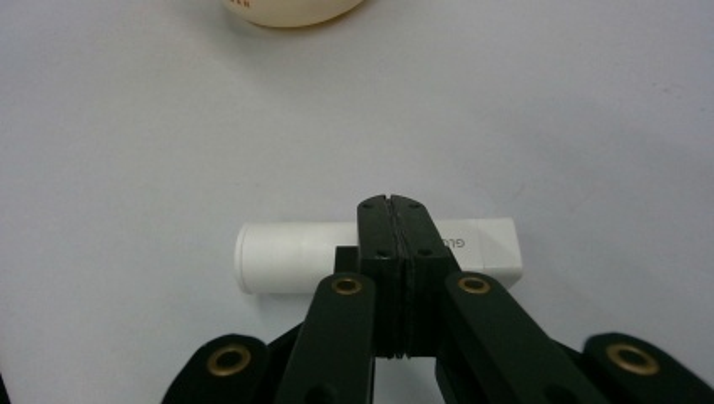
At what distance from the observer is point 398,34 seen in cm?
18.7

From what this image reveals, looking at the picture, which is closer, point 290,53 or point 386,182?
point 386,182

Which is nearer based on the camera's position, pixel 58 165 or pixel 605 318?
pixel 605 318

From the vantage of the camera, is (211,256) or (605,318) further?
(211,256)

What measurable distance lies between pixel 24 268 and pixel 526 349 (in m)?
0.18

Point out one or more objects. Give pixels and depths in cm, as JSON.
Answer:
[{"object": "tube", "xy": [295, 253], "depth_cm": 10.5}]

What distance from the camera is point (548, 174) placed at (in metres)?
0.14

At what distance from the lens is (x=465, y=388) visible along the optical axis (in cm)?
6.4

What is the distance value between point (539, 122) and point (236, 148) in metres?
0.13

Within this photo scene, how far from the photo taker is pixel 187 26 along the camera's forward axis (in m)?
0.21

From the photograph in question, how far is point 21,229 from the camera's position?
6.14 inches

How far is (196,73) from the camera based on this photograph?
0.625 ft

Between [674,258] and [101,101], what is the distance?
258mm

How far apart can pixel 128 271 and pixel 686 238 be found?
202mm

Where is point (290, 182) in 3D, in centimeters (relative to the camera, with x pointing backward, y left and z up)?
(-15.2, 2.7, 0.8)

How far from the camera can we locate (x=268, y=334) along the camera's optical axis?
0.12m

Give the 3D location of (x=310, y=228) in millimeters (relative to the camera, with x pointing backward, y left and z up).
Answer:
(-108, 13, -8)

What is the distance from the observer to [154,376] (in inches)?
4.78
